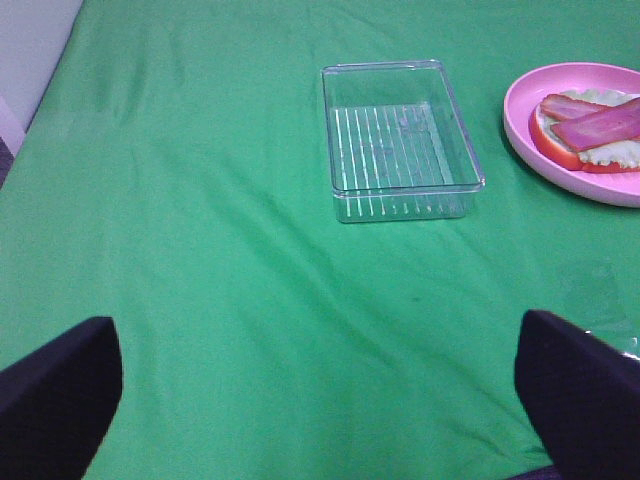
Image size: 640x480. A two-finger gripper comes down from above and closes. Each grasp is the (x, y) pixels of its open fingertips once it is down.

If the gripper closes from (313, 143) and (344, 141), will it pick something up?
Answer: Yes

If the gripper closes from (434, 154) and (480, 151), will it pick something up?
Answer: Yes

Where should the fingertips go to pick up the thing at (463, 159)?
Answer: [[432, 148], [482, 155]]

